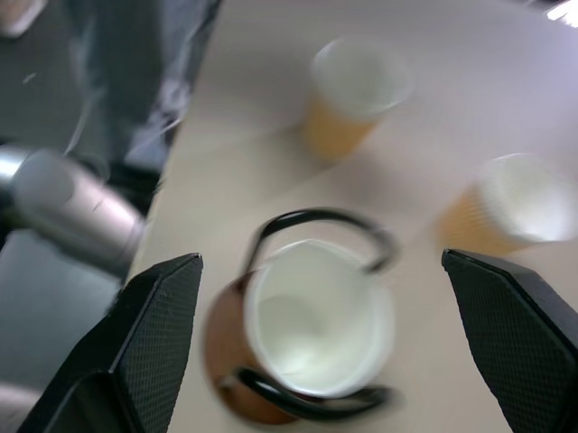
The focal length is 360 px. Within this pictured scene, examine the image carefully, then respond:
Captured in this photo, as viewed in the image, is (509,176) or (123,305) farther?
(509,176)

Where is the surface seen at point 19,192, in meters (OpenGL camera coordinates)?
(-0.262, 0.025, -0.347)

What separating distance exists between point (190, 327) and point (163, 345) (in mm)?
19

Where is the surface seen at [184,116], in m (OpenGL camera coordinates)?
(-0.091, 0.092, -0.324)

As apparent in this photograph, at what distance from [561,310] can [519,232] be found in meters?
0.232

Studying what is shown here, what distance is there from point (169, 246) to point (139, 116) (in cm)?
64.2

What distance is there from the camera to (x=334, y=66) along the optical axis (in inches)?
11.84

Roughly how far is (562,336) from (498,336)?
0.68 inches

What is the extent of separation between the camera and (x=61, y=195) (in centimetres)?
37.3

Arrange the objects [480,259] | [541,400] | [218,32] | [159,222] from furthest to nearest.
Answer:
[218,32] > [159,222] > [480,259] > [541,400]

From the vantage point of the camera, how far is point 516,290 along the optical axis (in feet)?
0.239

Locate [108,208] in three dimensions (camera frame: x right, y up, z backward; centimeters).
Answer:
(-21.0, 1.1, -42.3)

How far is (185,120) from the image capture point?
322mm

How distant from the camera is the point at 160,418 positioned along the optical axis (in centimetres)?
7.0

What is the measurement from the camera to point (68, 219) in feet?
1.252

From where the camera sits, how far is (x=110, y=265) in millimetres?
451

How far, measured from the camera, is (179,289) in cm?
8.5

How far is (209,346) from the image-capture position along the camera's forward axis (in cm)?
23.3

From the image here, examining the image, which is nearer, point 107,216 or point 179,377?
point 179,377

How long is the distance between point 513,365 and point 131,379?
74 mm

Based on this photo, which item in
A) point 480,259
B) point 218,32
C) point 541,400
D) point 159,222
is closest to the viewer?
point 541,400

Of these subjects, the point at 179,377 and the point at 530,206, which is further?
the point at 530,206
